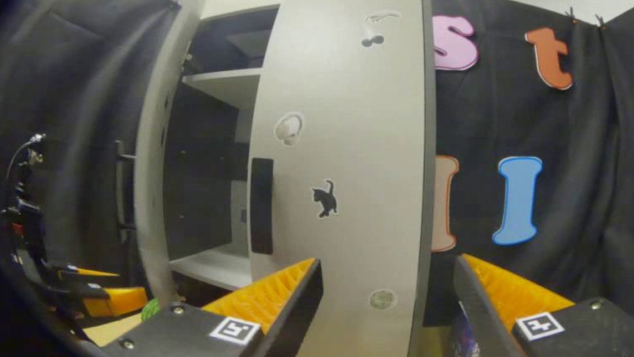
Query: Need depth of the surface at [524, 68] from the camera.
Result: 61.7 centimetres
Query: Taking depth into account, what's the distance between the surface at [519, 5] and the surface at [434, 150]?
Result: 94.0 centimetres
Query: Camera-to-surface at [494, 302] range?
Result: 8.6 centimetres
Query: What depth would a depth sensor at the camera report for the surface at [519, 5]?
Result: 60.4 centimetres
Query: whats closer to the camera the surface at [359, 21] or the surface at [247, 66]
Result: the surface at [359, 21]
